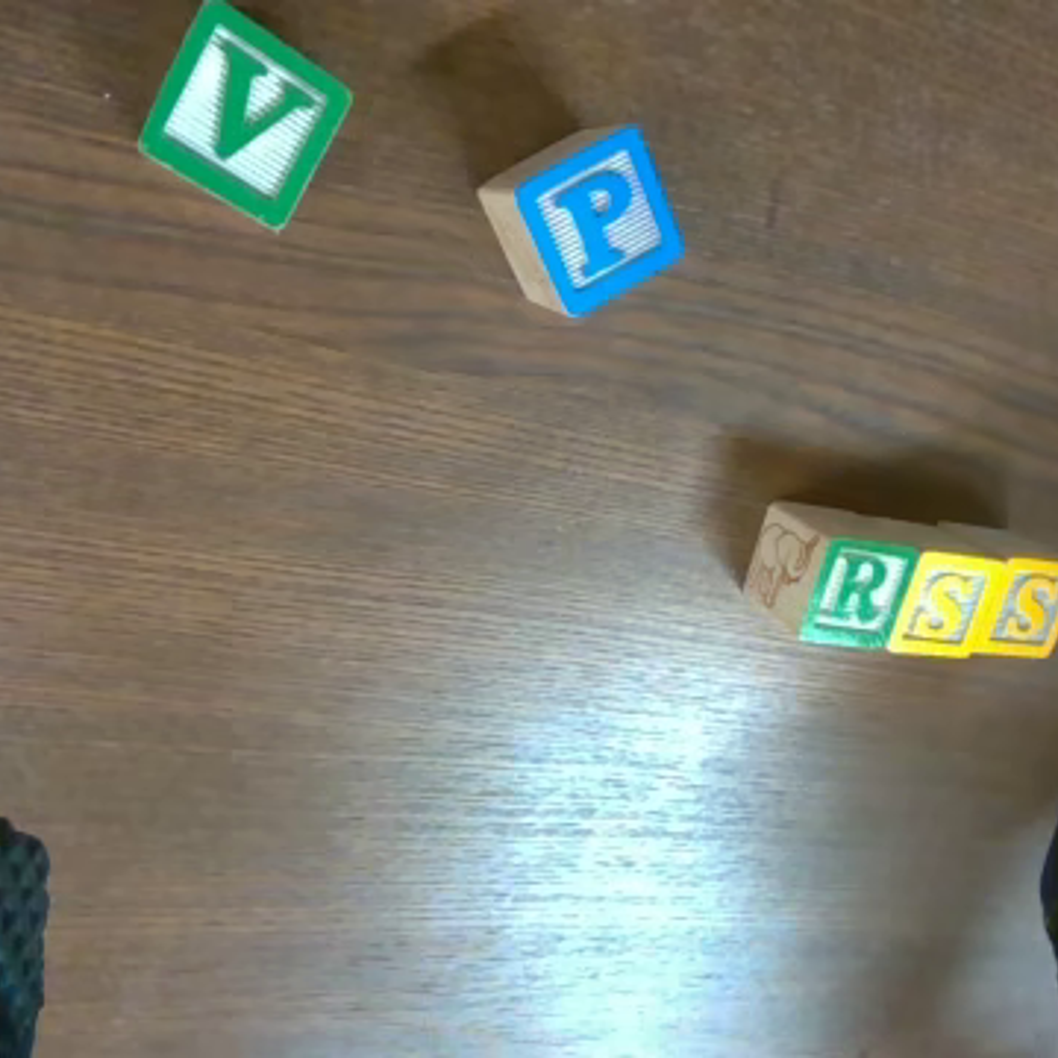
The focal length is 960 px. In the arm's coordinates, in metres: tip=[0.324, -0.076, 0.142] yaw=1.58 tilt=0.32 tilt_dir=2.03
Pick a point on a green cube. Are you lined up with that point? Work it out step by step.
Green cube: at (251, 113)
Where the gripper would land: (337, 477)
Gap right in the picture: about -0.016 m
Gap up in the picture: about 0.079 m
Picture right, in the arm's axes = (cos(yaw), sin(yaw)) = (cos(1.58), sin(1.58)) = (-0.009, 1.000)
Picture up, in the arm's axes = (-sin(yaw), cos(yaw)) = (-1.000, -0.009)
Move = gap right * picture right + gap up * picture up = -0.016 * (-0.009, 1.000) + 0.079 * (-1.000, -0.009) = (-0.079, -0.017) m
New position = tip + move = (0.324, -0.076) + (-0.079, -0.017) = (0.245, -0.093) m
Distance to move = sqrt((-0.079)^2 + (-0.017)^2) = 0.081 m
Lined up (within 0.02 m)? 0.081 >= 0.02, so no
